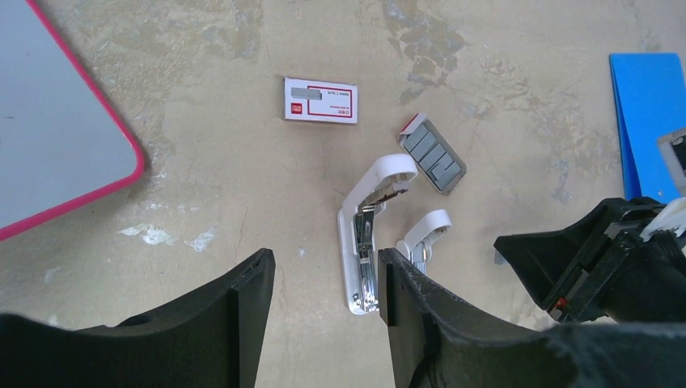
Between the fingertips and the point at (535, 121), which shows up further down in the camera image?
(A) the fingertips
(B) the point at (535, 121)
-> (A)
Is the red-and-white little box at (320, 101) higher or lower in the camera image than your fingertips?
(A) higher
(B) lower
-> (A)
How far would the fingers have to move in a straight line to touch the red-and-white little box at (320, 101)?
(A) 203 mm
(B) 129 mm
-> (A)
